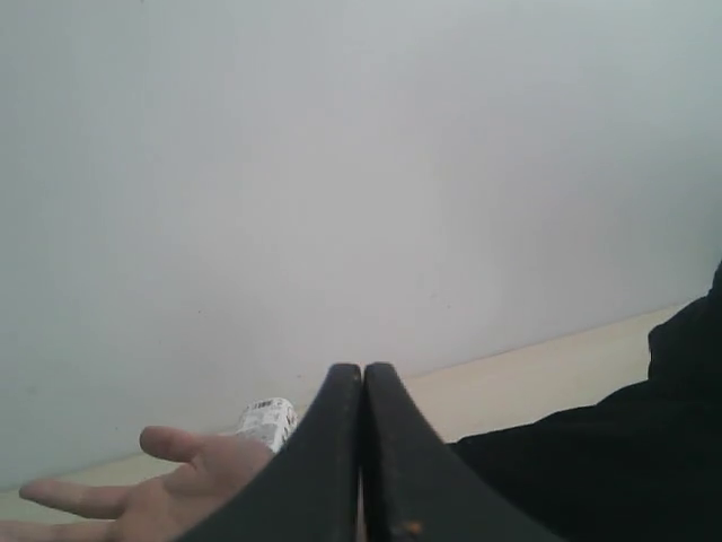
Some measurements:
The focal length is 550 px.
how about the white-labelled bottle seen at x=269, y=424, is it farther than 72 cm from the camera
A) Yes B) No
B

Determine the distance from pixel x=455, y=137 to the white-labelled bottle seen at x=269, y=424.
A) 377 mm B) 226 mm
A

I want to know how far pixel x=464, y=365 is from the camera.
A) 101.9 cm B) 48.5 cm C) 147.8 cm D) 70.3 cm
D

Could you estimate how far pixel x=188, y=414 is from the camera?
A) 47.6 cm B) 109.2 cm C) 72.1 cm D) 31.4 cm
C

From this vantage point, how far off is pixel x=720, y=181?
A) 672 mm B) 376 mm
A

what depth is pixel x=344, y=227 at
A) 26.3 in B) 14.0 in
A

